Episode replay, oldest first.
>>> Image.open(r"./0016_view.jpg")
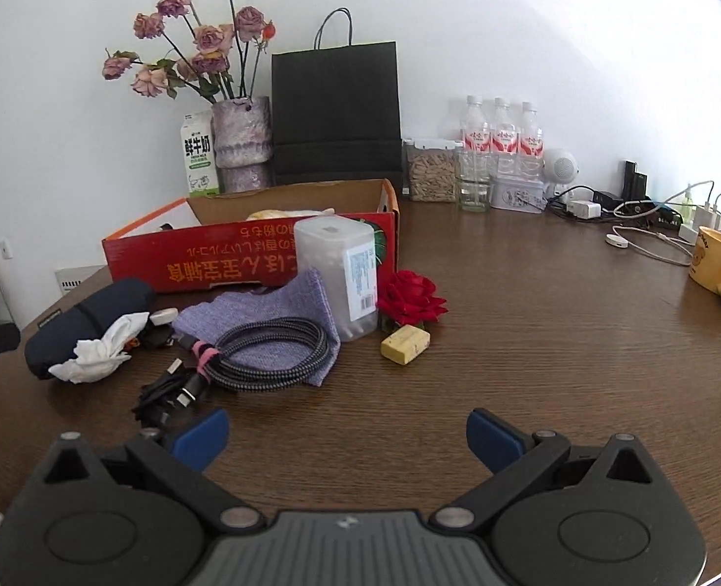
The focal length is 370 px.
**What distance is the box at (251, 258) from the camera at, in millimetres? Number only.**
349

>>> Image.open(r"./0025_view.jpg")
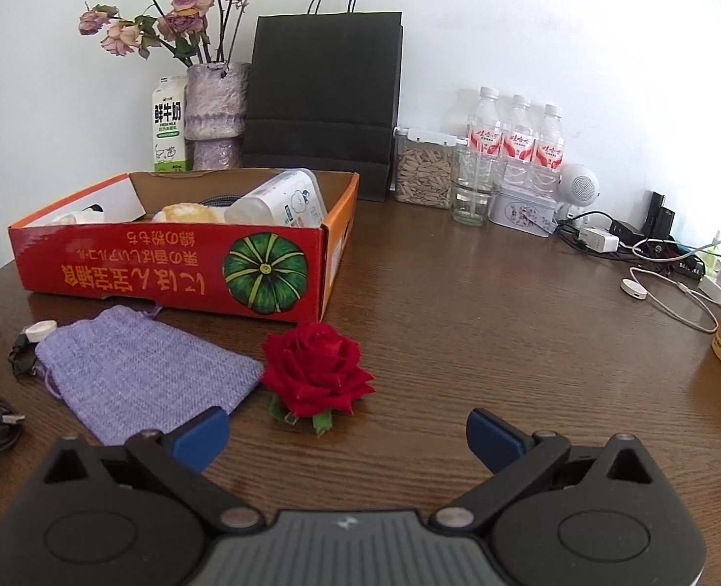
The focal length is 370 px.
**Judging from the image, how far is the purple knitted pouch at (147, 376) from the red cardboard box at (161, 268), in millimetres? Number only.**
84

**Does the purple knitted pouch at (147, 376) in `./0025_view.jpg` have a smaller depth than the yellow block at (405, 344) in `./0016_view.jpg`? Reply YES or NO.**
YES

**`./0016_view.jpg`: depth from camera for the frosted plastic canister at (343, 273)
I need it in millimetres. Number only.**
256

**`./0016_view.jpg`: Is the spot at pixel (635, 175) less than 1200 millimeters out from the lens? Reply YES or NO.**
YES

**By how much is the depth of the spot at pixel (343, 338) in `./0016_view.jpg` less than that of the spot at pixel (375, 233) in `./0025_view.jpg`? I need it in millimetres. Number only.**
174

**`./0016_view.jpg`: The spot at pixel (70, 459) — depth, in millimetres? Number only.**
60

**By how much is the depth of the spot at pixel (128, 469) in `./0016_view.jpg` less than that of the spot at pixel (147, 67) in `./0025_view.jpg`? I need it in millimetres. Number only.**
564

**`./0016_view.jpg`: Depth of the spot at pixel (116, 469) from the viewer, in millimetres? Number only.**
67

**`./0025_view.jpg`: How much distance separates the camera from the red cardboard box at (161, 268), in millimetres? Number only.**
239

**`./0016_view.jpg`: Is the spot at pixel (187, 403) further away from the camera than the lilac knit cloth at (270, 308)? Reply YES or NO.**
NO

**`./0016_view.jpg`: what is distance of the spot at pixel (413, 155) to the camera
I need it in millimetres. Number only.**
674

